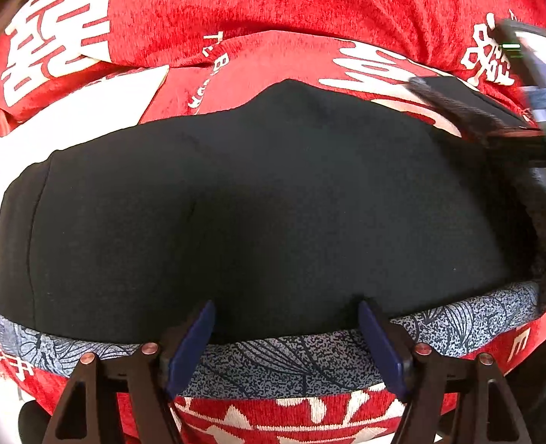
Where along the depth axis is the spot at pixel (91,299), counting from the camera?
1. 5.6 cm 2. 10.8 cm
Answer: 2
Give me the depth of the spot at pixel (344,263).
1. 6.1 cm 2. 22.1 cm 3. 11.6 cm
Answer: 3
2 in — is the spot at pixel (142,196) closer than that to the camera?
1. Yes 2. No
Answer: 2
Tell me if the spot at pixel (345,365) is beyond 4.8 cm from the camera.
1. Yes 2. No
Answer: 1
